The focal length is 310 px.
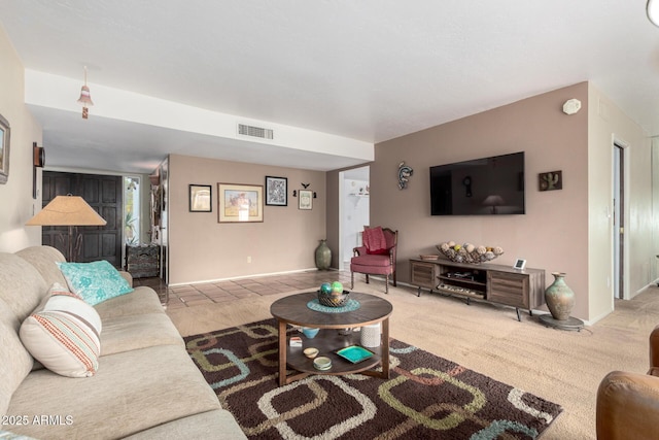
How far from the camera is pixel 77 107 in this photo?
9.89 ft

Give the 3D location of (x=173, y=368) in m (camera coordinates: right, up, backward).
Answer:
(-0.67, -0.64, -1.32)

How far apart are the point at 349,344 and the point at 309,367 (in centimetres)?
42

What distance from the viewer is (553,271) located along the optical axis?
3.32 meters

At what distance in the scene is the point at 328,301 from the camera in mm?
2162

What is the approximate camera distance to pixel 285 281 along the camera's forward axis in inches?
210

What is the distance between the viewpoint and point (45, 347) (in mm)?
1158

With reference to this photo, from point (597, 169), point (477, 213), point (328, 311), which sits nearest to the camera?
point (328, 311)

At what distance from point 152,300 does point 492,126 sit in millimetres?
4117

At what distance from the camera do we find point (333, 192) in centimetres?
669

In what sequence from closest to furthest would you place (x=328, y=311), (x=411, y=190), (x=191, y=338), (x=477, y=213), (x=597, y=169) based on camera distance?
(x=328, y=311), (x=191, y=338), (x=597, y=169), (x=477, y=213), (x=411, y=190)

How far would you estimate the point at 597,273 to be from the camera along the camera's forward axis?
3219 millimetres

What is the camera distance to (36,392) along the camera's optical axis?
3.56 feet

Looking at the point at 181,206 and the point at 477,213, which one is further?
the point at 181,206

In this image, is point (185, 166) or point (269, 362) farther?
point (185, 166)

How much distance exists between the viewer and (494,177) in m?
3.76

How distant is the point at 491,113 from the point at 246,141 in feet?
10.4

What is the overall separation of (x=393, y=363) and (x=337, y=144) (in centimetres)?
366

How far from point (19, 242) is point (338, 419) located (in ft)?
9.97

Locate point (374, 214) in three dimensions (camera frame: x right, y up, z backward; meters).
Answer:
(0.81, 0.09, -5.54)

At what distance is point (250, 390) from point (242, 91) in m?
2.83

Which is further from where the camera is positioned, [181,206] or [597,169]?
[181,206]

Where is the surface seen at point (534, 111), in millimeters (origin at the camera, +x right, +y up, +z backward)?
(2308, 1215, -3457)
